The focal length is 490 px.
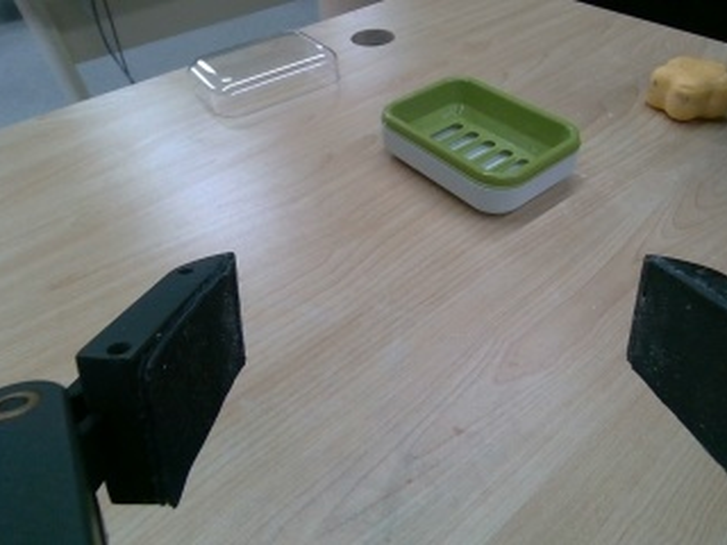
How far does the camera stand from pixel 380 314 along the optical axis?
28.4 cm

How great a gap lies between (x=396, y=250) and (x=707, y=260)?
19.2 centimetres

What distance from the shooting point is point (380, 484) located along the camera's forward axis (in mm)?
218

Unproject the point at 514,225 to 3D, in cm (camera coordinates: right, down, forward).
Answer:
(10.2, -3.1, 32.6)

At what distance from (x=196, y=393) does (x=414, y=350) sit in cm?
19.3

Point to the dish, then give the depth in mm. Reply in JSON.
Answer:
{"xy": [482, 139], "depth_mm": 382}

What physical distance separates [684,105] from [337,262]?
1.019 feet

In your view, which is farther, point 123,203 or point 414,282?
point 123,203

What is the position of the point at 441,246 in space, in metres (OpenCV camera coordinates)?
(0.051, -0.017, 0.319)

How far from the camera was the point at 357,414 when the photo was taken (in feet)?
0.796

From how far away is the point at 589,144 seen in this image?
383 millimetres

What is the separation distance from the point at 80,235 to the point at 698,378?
383mm

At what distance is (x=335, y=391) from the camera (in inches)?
9.94

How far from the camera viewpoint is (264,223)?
350mm

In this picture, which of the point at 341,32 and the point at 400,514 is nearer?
the point at 400,514

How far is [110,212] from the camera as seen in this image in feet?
1.230

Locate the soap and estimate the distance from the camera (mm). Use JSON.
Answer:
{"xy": [694, 89], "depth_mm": 374}

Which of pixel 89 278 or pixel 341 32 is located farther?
pixel 341 32

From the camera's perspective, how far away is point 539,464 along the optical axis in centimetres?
21.6
